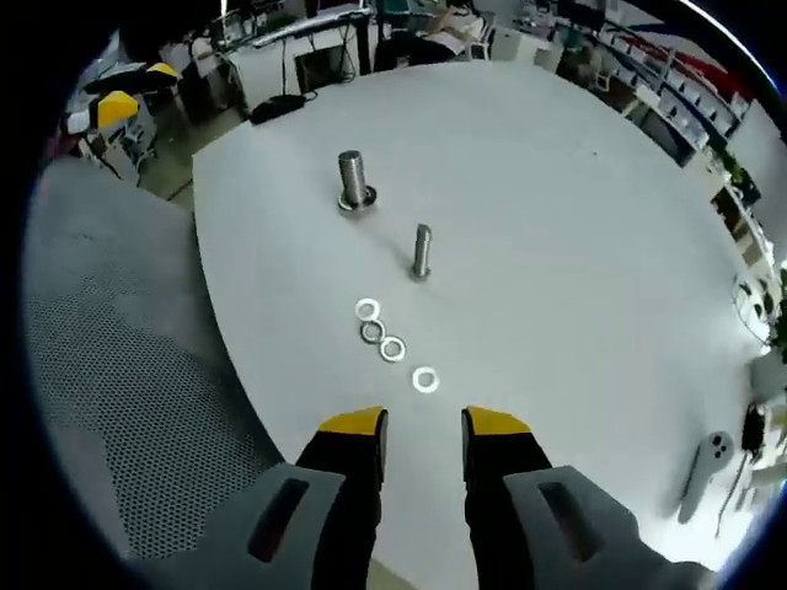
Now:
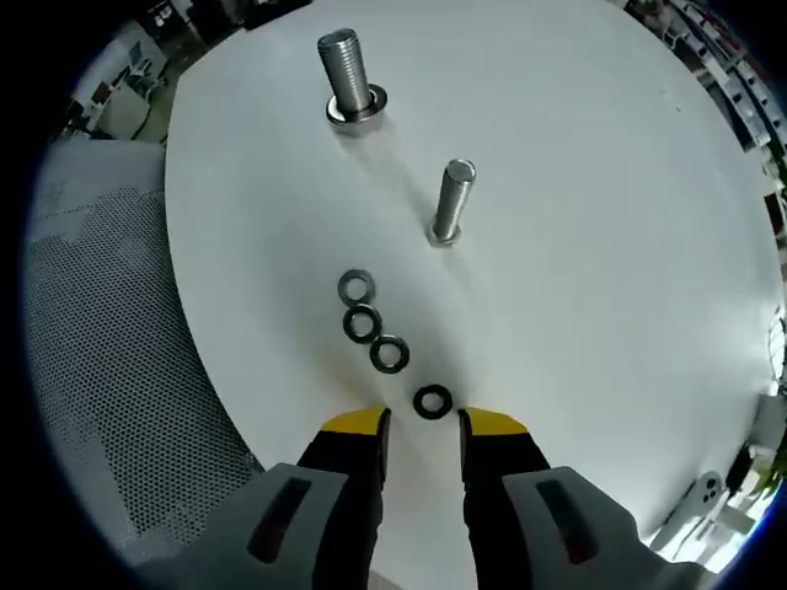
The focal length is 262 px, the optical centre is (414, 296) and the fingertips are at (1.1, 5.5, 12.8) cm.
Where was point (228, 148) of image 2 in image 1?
[261, 222]
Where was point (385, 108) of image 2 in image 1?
[375, 201]
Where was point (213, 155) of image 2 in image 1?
[248, 226]
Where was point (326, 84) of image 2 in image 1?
[339, 185]
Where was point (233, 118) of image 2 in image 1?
[261, 200]
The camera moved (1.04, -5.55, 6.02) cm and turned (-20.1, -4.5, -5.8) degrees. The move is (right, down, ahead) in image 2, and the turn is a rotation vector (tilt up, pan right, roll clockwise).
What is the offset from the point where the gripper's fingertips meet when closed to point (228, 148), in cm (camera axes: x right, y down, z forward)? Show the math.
Match in image 1: (261, 222)
Lens distortion: too large to triangulate
Depth ≈ 13.4 cm
Right of the camera ≈ -13.9 cm
Down from the camera ≈ -11.1 cm
Offset = (right, down, depth) - fingertips = (-13.9, -11.1, 13.4) - (1.1, 5.5, 12.8) = (-15.0, -16.6, 0.6) cm
Between the fingers? no
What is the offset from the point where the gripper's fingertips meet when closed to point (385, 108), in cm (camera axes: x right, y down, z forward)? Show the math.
Match in image 1: (375, 201)
Lens distortion: too large to triangulate
Depth ≈ 13.4 cm
Right of the camera ≈ -1.8 cm
Down from the camera ≈ -12.0 cm
Offset = (right, down, depth) - fingertips = (-1.8, -12.0, 13.4) - (1.1, 5.5, 12.8) = (-2.9, -17.5, 0.6) cm
Between the fingers? no
